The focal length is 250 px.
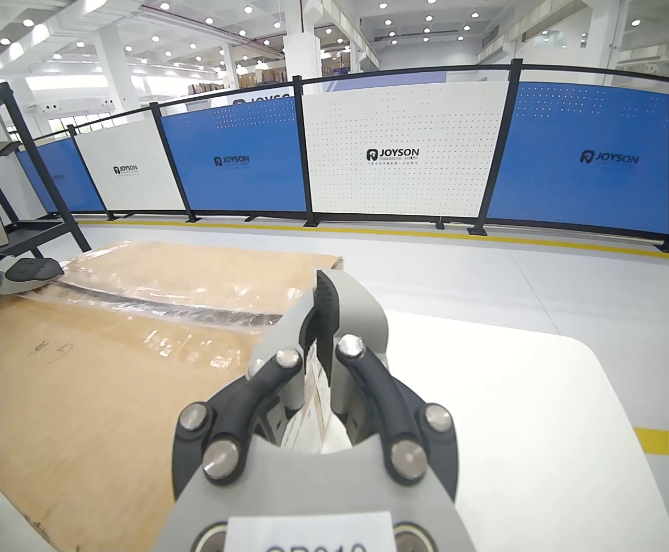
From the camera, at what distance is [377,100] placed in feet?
5.50

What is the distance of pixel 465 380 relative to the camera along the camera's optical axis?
29.7 cm

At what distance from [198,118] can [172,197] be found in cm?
89.8

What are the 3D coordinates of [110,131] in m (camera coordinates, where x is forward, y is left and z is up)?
(2.299, 2.104, 1.440)

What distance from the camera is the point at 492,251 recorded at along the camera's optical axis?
1773 millimetres

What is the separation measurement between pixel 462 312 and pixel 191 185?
2.52 meters

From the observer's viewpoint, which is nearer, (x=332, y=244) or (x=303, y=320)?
(x=303, y=320)

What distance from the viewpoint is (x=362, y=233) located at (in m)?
2.17

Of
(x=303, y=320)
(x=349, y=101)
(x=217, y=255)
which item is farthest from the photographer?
(x=349, y=101)

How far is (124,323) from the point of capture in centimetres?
18.1

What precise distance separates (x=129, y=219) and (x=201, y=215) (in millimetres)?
1047

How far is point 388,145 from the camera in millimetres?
1827

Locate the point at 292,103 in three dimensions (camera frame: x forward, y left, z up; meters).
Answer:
(1.783, 0.250, 1.280)

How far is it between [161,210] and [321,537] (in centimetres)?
327.8

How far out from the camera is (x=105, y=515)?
0.305 feet

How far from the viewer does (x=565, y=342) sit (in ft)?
1.06

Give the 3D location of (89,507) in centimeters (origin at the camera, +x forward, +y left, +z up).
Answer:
(9.5, 9.8, -9.3)

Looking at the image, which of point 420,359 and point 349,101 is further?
point 349,101

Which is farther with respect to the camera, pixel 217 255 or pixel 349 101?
pixel 349 101

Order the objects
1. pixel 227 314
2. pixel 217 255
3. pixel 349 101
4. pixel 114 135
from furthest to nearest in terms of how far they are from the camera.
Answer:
pixel 114 135
pixel 349 101
pixel 217 255
pixel 227 314

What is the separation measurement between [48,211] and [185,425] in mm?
4145

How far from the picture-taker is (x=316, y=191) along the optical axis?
2133 mm

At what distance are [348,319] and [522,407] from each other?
11.52 inches
